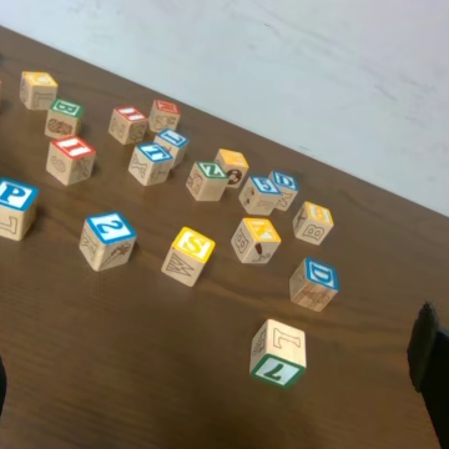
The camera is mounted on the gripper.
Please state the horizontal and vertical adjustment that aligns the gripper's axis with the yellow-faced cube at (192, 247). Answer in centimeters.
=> Left: 0.6 centimeters, down: 7.9 centimeters
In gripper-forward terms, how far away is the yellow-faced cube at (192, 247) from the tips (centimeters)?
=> 21.0 centimeters
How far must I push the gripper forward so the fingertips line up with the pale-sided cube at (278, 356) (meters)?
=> 0.136 meters
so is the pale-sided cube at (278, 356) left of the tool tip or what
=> Nope
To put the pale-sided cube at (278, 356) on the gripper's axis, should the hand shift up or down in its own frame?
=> Down
